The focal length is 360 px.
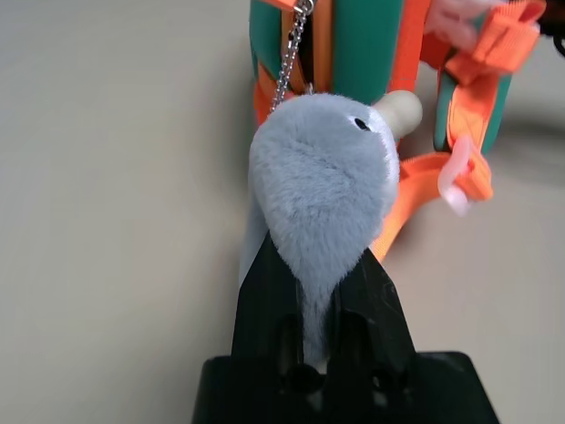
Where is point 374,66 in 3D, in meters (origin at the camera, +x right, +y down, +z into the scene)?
(0.046, -0.073, 0.180)

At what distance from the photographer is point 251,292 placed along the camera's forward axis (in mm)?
88

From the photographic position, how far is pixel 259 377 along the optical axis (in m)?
0.062

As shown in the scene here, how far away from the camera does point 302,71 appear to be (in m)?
0.193

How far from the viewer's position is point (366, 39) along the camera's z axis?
17.2cm

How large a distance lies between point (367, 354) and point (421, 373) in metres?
0.013

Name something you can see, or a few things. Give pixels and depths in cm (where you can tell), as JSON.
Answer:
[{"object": "grey-white plush charm", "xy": [325, 189], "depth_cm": 10.0}, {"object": "thin chain", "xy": [291, 56]}]

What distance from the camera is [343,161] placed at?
4.07 inches

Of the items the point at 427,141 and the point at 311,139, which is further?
the point at 427,141

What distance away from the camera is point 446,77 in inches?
8.44

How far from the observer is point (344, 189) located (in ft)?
0.329

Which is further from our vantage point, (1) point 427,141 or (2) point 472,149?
(1) point 427,141

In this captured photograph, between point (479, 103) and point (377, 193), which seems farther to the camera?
point (479, 103)

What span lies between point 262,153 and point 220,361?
0.064 m

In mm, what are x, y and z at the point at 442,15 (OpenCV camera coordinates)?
(91, -111, 203)

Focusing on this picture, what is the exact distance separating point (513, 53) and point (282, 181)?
6.55 inches

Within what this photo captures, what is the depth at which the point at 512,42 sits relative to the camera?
18.5cm
